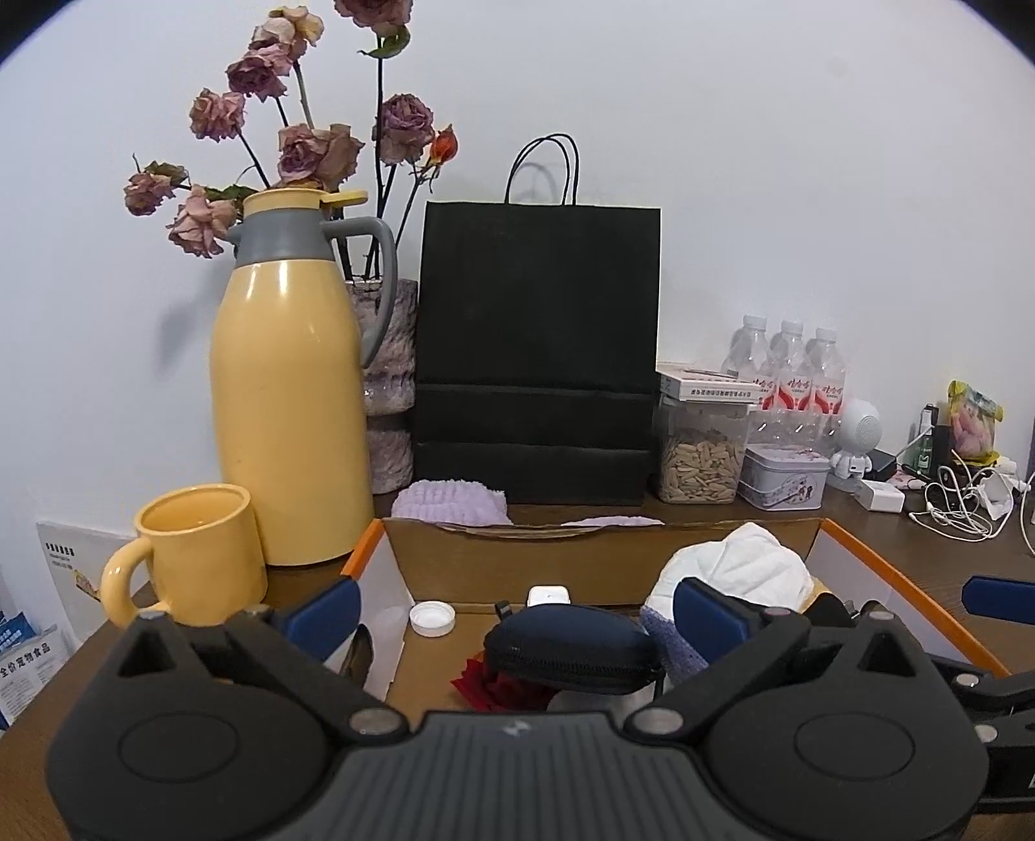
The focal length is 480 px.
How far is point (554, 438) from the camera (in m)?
0.515
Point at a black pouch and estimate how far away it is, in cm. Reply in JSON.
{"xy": [562, 646], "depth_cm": 17.2}
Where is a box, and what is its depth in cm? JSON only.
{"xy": [777, 480], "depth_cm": 50.8}
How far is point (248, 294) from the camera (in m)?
0.318
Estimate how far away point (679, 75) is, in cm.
47.4
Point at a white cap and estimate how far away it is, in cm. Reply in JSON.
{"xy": [429, 617], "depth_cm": 30.4}
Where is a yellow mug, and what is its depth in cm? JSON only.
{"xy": [199, 544], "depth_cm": 26.5}
